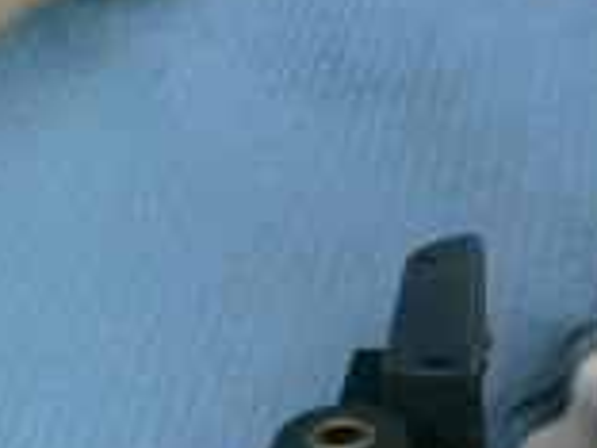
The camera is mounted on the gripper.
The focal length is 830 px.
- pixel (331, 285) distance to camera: 4.8 inches
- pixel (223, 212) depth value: 5.4 inches
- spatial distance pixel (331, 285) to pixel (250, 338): 0.6 inches
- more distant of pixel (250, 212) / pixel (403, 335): pixel (250, 212)
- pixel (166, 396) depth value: 4.9 inches
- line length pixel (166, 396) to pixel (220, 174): 1.5 inches
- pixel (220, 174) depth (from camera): 5.6 inches
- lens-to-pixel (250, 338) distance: 4.9 inches
